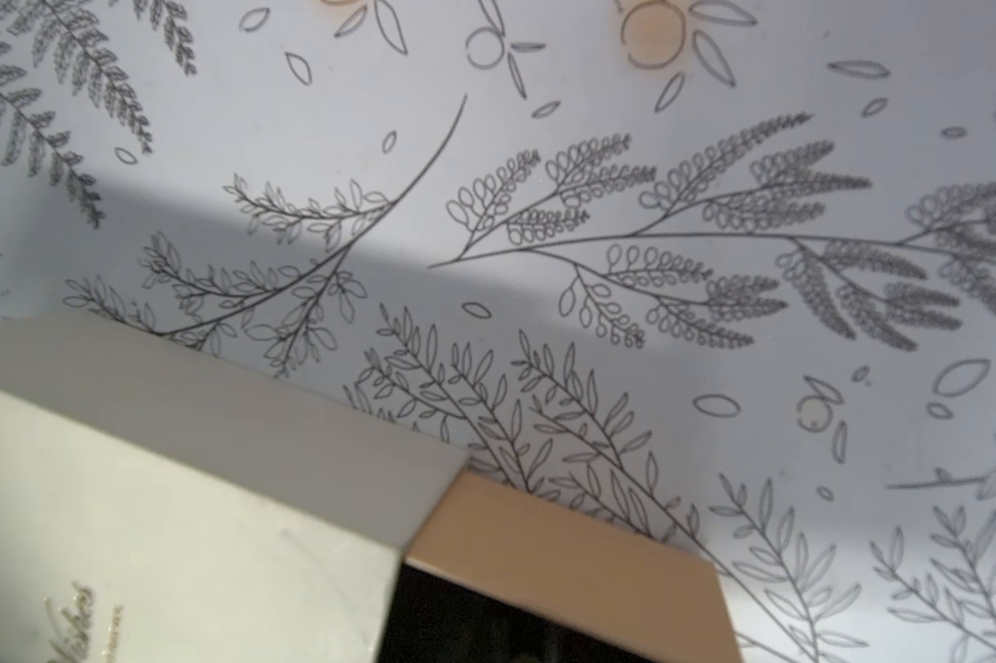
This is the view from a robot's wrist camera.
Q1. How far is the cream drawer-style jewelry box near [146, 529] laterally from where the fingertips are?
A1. Left 57 millimetres

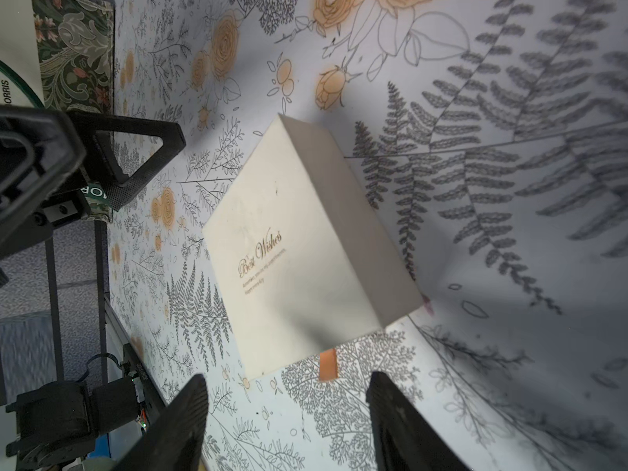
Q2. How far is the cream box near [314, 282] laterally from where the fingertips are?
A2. Right 11 millimetres

